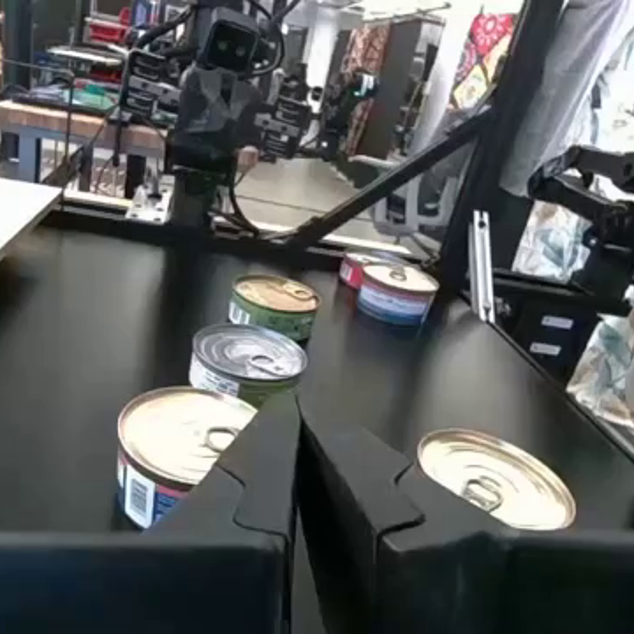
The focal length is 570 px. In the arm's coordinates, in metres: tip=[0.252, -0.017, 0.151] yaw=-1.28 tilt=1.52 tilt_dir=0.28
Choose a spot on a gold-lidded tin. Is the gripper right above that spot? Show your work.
Gold-lidded tin: pixel (478, 465)
Where the gripper would land: below the picture
Gap right in the picture ≈ 0.143 m
Gap up in the picture ≈ 0.173 m
Picture right, in the arm's axes = (cos(yaw), sin(yaw)) = (cos(-1.28), sin(-1.28)) = (0.287, -0.958)
Picture up, in the arm's axes = (-sin(yaw), cos(yaw)) = (0.958, 0.287)
Move = gap right * picture right + gap up * picture up = 0.143 * (0.287, -0.958) + 0.173 * (0.958, 0.287) = (0.207, -0.087) m
Goal = tip + move = (0.252, -0.017) + (0.207, -0.087) = (0.459, -0.104) m
Distance to move = sqrt(0.207^2 + (-0.087)^2) = 0.225 m
Lined up (within 0.02 m)? 0.225 >= 0.02, so no
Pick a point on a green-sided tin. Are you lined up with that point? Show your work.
Green-sided tin: pixel (273, 305)
Where the gripper would land: below the picture
Gap right in the picture ≈ 0.035 m
Gap up in the picture ≈ 0.399 m
Picture right, in the arm's axes = (cos(yaw), sin(yaw)) = (cos(-1.28), sin(-1.28)) = (0.287, -0.958)
Picture up, in the arm's axes = (-sin(yaw), cos(yaw)) = (0.958, 0.287)
Move = gap right * picture right + gap up * picture up = 0.035 * (0.287, -0.958) + 0.399 * (0.958, 0.287) = (0.392, 0.081) m
Goal = tip + move = (0.252, -0.017) + (0.392, 0.081) = (0.644, 0.064) m
Distance to move = sqrt(0.392^2 + 0.081^2) = 0.400 m
Lined up (within 0.02 m)? 0.400 >= 0.02, so no
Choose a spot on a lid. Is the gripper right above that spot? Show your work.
Lid: pixel (250, 353)
Where the gripper would land: below the picture
Gap right in the picture ≈ 0.012 m
Gap up in the picture ≈ 0.276 m
Picture right, in the arm's axes = (cos(yaw), sin(yaw)) = (cos(-1.28), sin(-1.28)) = (0.287, -0.958)
Picture up, in the arm's axes = (-sin(yaw), cos(yaw)) = (0.958, 0.287)
Move = gap right * picture right + gap up * picture up = 0.012 * (0.287, -0.958) + 0.276 * (0.958, 0.287) = (0.268, 0.068) m
Goal = tip + move = (0.252, -0.017) + (0.268, 0.068) = (0.520, 0.051) m
Distance to move = sqrt(0.268^2 + 0.068^2) = 0.276 m
Lined up (within 0.02 m)? 0.276 >= 0.02, so no
